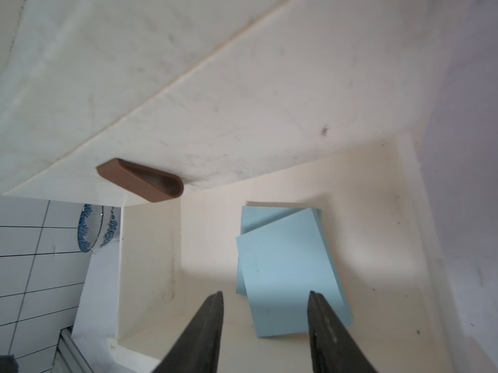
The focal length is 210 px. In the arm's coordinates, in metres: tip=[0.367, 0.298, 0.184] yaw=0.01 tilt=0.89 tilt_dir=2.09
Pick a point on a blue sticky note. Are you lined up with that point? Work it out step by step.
Blue sticky note: at (292, 277)
Going straight down, the gripper lands at: (312, 286)
Gap right in the image ≈ -0.015 m
Gap up in the image ≈ 0.004 m
Image right, in the arm's axes = (cos(yaw), sin(yaw)) = (cos(0.01), sin(0.01)) = (1.000, 0.010)
Image up, in the arm's axes = (-sin(yaw), cos(yaw)) = (-0.010, 1.000)
Move = gap right · image right + gap up · image up = -0.015 · (1.000, 0.010) + 0.004 · (-0.010, 1.000) = (-0.015, 0.004) m
Target = tip + move = (0.367, 0.298) + (-0.015, 0.004) = (0.352, 0.302) m
Length of the move = √((-0.015)² + 0.004²) = 0.016 m
Lined up (within 0.02 m)? 0.016 < 0.02, so yes
